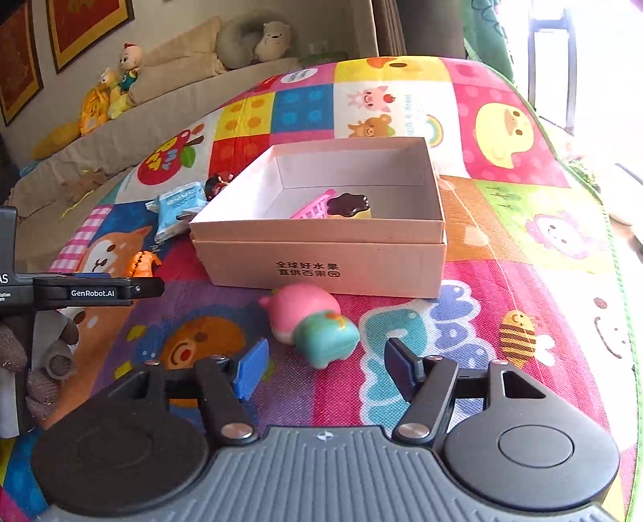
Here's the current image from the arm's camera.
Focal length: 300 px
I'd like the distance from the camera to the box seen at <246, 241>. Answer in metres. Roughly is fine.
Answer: Roughly 0.22 m from the viewpoint.
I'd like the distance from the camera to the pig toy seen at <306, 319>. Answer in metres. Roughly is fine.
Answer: Roughly 0.18 m from the viewpoint.
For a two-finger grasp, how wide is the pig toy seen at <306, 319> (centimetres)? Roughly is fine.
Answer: 4 cm, roughly.
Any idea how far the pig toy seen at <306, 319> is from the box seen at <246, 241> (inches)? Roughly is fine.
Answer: Roughly 3 in in a straight line.
